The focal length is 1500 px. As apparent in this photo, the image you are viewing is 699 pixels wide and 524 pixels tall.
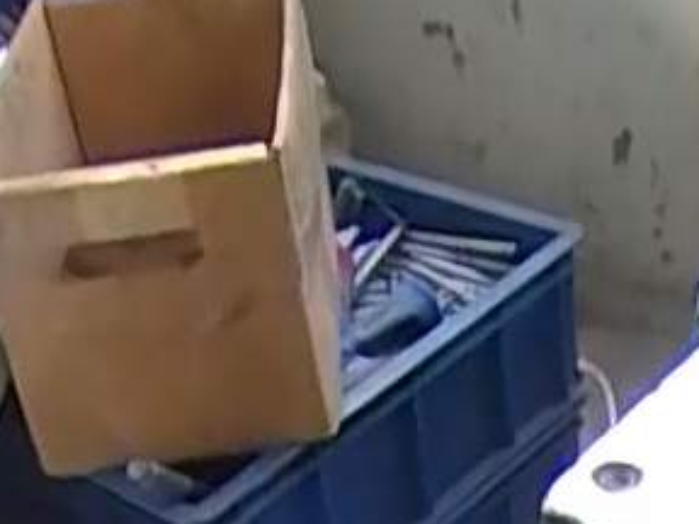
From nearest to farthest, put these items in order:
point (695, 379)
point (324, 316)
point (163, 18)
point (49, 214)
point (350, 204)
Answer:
point (695, 379) → point (49, 214) → point (324, 316) → point (163, 18) → point (350, 204)

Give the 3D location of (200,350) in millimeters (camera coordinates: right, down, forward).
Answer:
(-85, 51, 862)

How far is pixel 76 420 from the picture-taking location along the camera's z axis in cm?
90.1

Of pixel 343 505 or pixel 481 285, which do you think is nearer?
pixel 343 505

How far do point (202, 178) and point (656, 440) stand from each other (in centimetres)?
32.8

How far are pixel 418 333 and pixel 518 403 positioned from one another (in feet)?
0.47

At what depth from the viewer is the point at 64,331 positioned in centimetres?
87.5

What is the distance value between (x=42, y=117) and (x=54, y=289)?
23.6 cm

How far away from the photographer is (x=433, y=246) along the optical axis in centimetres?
120.9

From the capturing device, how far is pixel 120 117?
1118 mm

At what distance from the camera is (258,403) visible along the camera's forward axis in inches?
36.94

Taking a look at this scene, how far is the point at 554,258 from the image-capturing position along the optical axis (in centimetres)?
111.3

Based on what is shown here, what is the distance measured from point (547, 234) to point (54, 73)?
381 mm

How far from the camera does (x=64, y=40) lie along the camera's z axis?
116.4cm

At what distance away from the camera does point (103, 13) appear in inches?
45.67

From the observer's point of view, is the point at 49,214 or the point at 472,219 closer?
the point at 49,214

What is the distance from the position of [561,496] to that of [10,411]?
1.482 ft

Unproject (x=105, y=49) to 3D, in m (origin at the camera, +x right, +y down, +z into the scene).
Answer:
(-0.183, -0.159, 1.149)

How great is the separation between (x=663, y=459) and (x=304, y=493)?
366 mm

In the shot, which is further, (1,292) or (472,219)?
(472,219)

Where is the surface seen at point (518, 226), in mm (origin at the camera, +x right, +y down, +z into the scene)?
(128, -27, 1140)

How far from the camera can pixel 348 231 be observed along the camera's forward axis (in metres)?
1.24

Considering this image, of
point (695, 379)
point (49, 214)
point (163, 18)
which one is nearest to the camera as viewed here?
point (695, 379)
